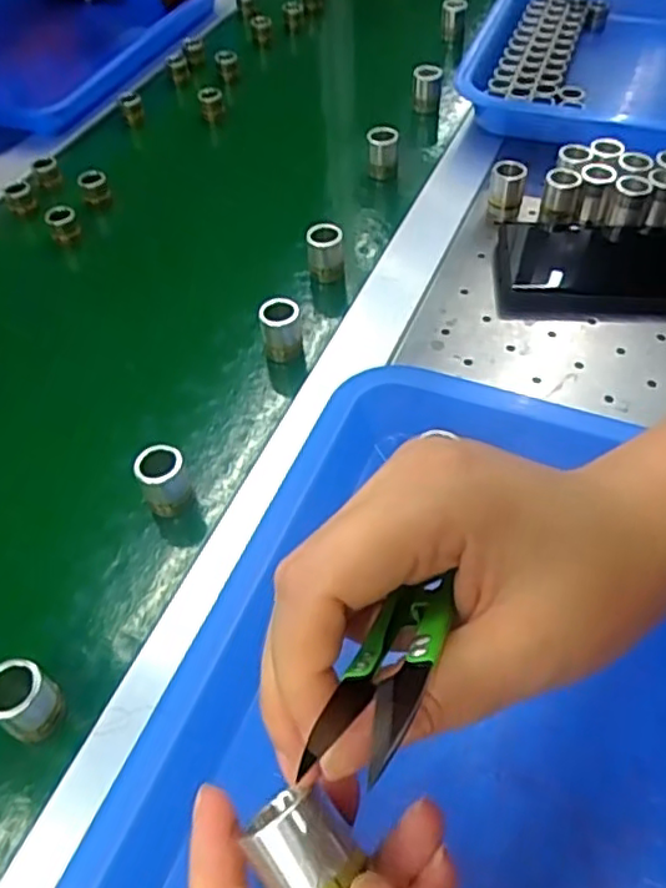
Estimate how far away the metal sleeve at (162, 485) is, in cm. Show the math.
Edge pixels: (146, 447), (176, 514)
Actual span ≈ 3.6 cm
Span in pixels = √((176 − 146)² + (514 − 447)²) = 73 px
Focal length ≈ 710 px
Distance from the camera = focal length × actual span / span in pixels = 710 × 3.6 / 73 = 35.0 cm
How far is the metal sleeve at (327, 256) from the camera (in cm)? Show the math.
Edge pixels: (323, 222), (326, 284)
Actual span ≈ 4.0 cm
Span in pixels = √((326 − 323)² + (284 − 222)²) = 62 px
Distance from the camera = focal length × actual span / span in pixels = 710 × 4.0 / 62 = 45.8 cm
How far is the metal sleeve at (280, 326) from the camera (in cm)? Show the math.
Edge pixels: (276, 297), (287, 362)
Actual span ≈ 3.9 cm
Span in pixels = √((287 − 276)² + (362 − 297)²) = 66 px
Distance from the camera = focal length × actual span / span in pixels = 710 × 3.9 / 66 = 42.0 cm
